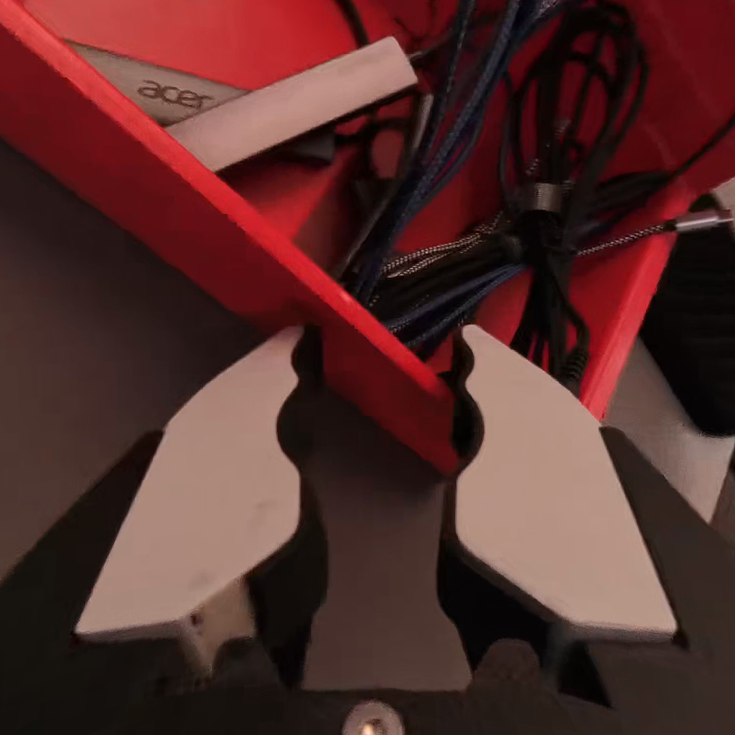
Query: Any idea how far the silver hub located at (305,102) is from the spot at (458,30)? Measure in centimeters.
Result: 6.6
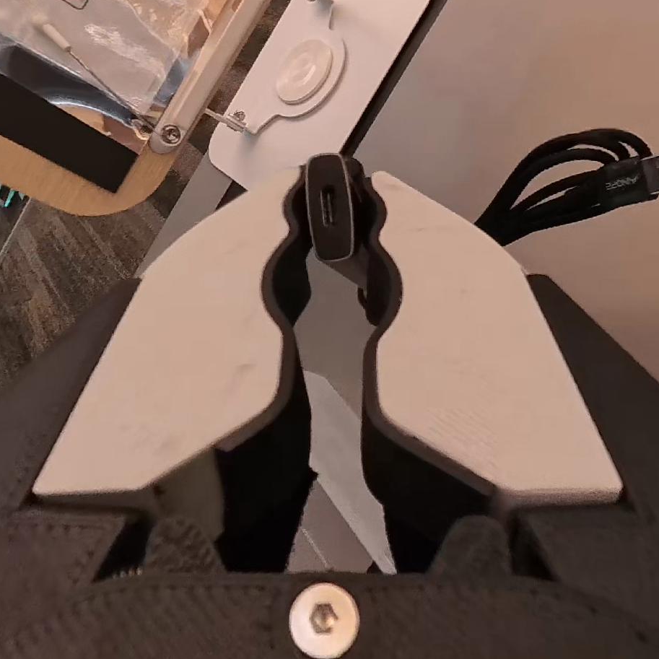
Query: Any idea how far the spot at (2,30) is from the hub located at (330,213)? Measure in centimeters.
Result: 29.3
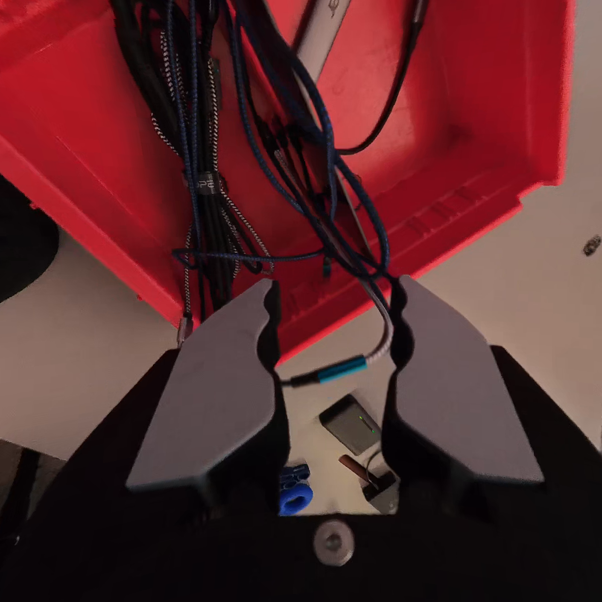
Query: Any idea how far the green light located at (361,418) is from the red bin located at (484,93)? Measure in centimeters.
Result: 42.7
